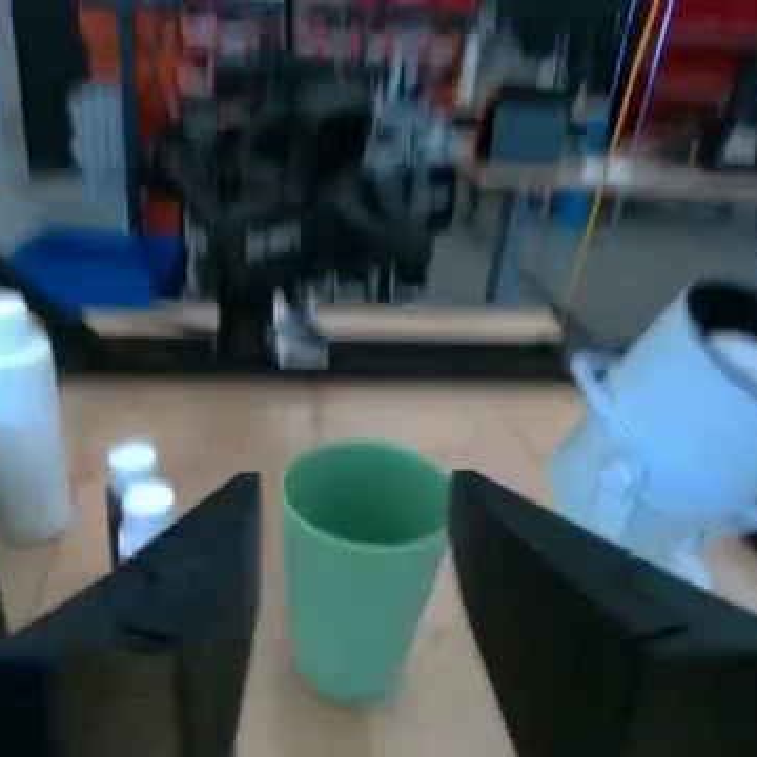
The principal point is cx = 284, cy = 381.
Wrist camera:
How far is the larger white bottle from the fingertips along the camera's axes (x right, y forward, z up)? Express x, y, z in cm as the signed offset from the fingertips to it.
(-17.3, 29.3, 3.4)

